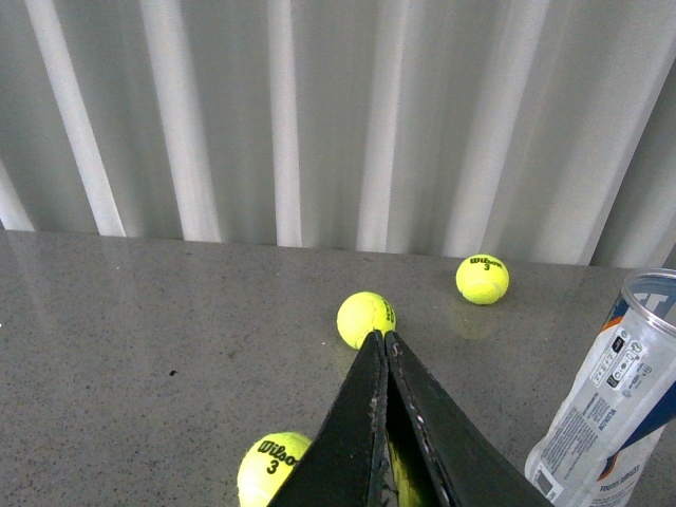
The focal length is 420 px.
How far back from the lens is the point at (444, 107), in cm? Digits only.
58.4

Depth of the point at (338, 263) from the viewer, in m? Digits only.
0.656

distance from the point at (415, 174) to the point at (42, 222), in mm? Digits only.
617

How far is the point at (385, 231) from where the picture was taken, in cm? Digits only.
66.9

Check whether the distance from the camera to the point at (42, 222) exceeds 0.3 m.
yes

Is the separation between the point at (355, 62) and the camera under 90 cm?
yes

